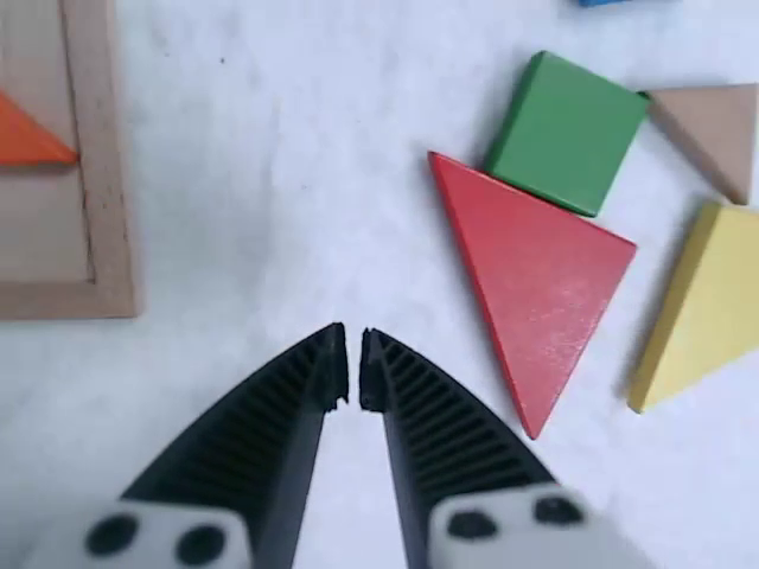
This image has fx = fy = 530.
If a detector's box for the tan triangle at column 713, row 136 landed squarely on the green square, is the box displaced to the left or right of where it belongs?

left

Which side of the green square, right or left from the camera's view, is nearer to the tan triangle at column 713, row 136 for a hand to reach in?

right

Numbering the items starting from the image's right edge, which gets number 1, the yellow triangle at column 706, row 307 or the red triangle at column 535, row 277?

the yellow triangle

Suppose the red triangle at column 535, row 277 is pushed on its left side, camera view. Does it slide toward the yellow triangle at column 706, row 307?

yes

